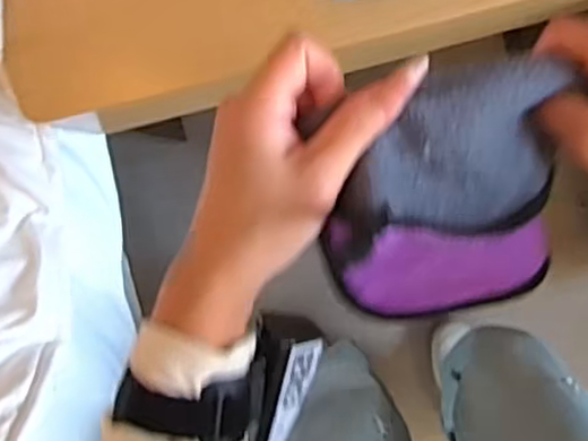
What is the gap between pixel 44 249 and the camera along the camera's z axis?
25.89 inches

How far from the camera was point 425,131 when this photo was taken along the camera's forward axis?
1.177 ft

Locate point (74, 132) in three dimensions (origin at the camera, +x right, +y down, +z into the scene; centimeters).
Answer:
(-22.5, -9.0, 82.4)

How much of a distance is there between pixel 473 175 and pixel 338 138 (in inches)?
2.81

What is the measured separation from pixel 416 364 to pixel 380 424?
1.684 ft

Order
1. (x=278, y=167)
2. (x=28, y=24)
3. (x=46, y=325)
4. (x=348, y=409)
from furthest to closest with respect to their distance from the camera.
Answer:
(x=348, y=409), (x=46, y=325), (x=28, y=24), (x=278, y=167)

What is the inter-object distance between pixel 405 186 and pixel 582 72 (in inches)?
4.56

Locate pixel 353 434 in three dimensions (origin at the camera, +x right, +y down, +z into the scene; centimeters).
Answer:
(5.3, 19.3, 72.0)

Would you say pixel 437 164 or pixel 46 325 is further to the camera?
pixel 46 325

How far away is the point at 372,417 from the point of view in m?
0.736

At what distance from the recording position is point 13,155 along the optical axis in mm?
635

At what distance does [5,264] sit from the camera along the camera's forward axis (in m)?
0.641

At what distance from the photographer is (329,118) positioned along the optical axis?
0.356m

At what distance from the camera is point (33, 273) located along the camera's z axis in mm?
647

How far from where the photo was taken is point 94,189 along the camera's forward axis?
2.830 ft

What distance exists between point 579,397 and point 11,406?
46.6 centimetres

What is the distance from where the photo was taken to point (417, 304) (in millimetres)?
418

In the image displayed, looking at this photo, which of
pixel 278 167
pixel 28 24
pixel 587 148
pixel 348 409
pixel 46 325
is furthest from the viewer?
pixel 348 409

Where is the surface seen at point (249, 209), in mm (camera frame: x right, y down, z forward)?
(-19, -4, 334)

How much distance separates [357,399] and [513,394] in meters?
0.144

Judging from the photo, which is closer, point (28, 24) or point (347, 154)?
point (347, 154)

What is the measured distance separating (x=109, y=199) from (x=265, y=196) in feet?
1.923

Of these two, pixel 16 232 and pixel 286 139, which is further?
pixel 16 232
